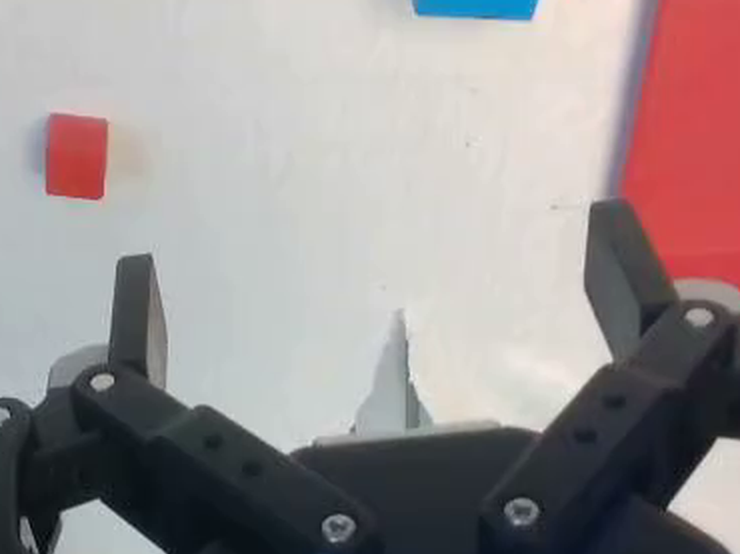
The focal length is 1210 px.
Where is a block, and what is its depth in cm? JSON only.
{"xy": [77, 139], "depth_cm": 59.5}
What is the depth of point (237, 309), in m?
0.699
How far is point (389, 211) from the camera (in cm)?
64.6
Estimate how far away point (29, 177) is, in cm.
63.4
